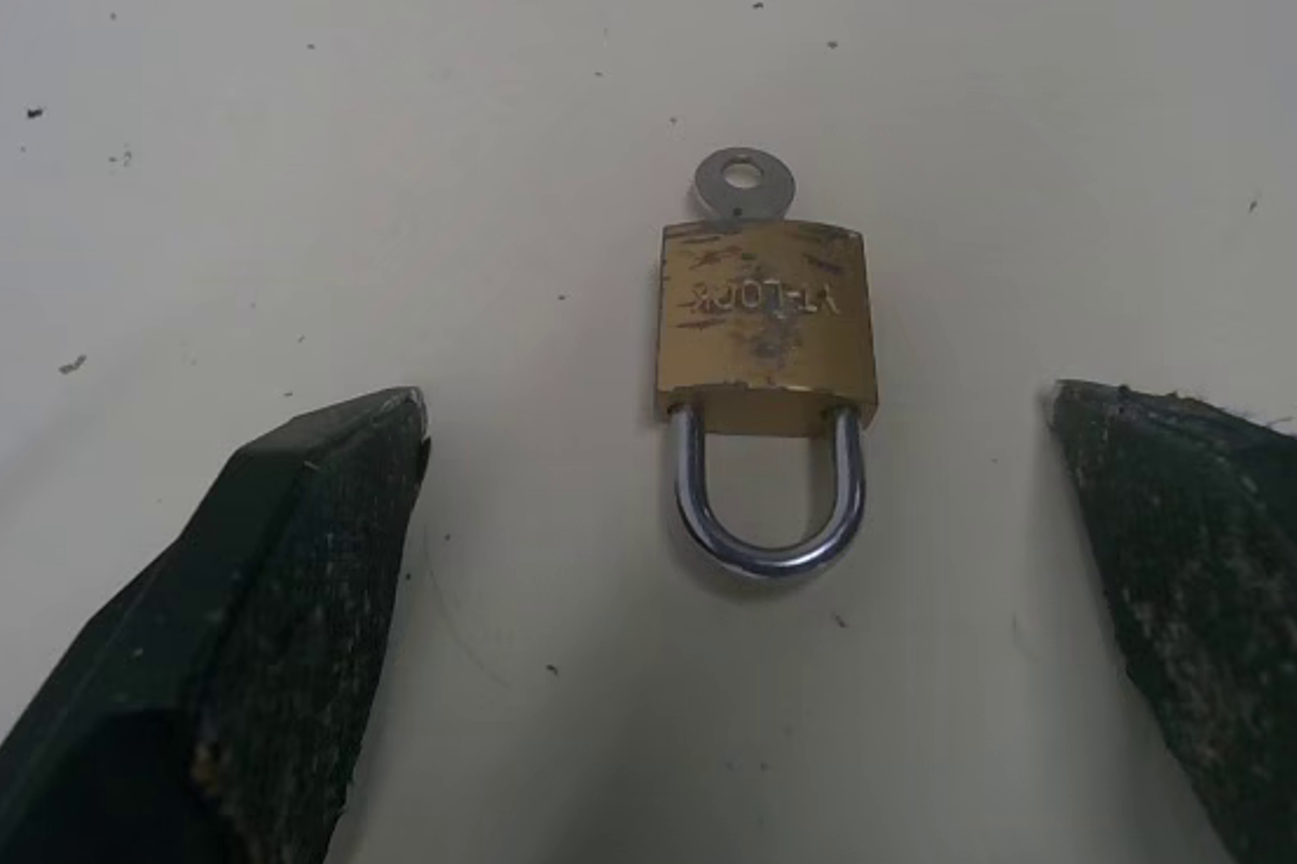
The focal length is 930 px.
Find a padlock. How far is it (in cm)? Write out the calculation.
Location: (764, 314)
Opposite edges: (656, 362), (874, 362)
Size in pixels = 874 - 656 = 218 px
True size: about 2.3 cm
Depth = focal length * true size / size in pixels = 930 * 2.3 / 218 = 9.8 cm
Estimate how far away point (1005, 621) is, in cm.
9.7
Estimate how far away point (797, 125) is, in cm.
13.5
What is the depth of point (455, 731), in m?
0.09
